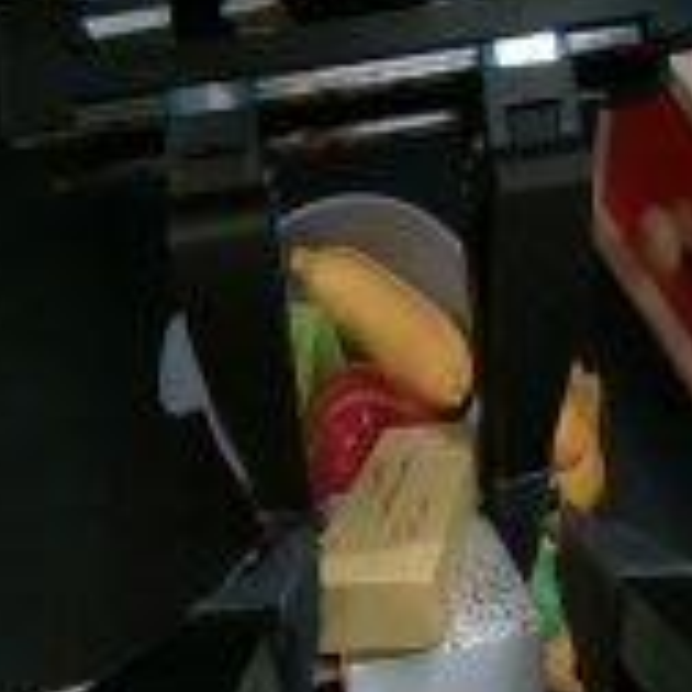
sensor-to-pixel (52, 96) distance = 7.2 in.
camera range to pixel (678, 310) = 14.3 in.
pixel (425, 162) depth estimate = 17.9 in.
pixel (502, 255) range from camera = 7.0 in.
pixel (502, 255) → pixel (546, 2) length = 1.6 in.
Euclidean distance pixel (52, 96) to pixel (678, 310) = 10.7 in.
